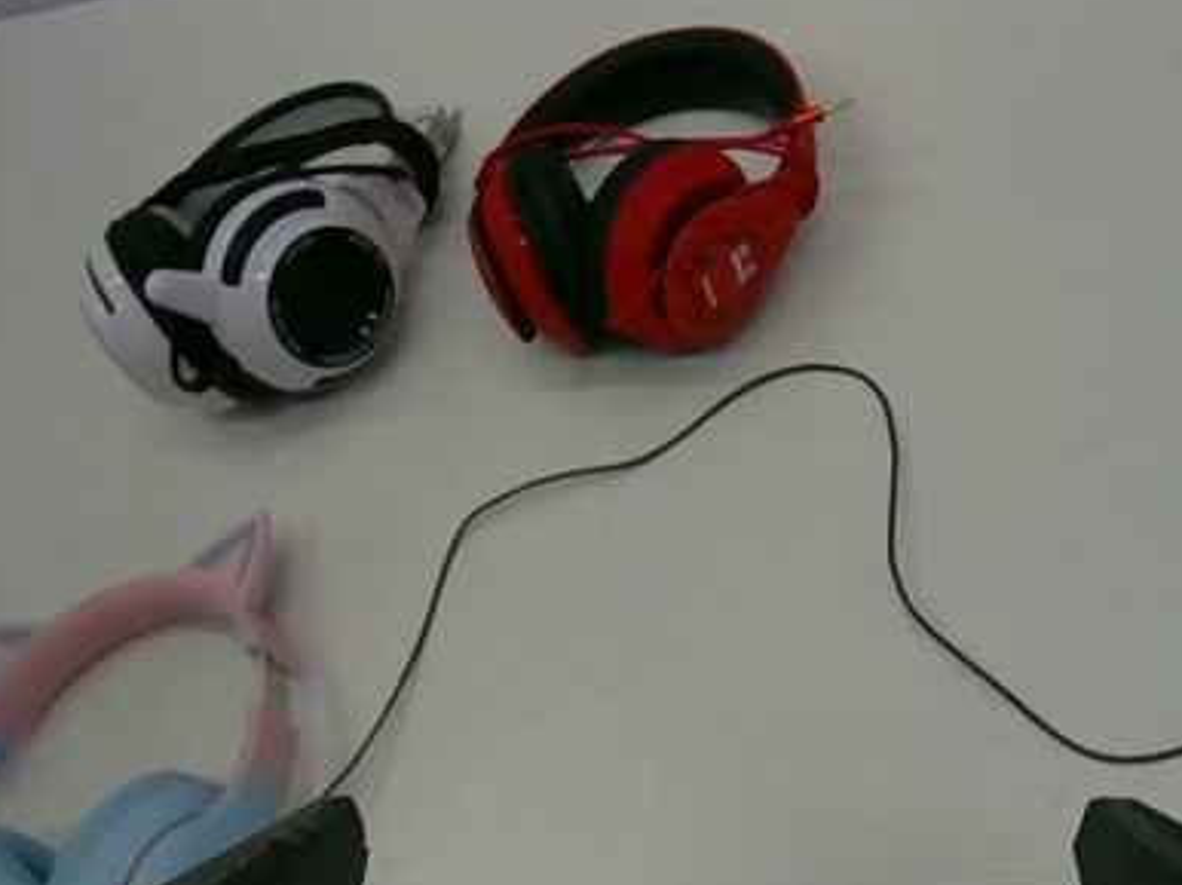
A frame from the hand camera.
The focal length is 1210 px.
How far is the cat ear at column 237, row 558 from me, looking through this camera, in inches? The cat ear at column 237, row 558 sits about 21.8 in away.
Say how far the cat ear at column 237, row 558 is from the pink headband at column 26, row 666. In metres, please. About 0.117 m apart.
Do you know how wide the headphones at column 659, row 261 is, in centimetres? roughly 14.6 cm
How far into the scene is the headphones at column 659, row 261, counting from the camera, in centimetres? About 49.2 cm from the camera.
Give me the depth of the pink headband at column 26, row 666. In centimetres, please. It's roughly 56.5 cm from the lens.
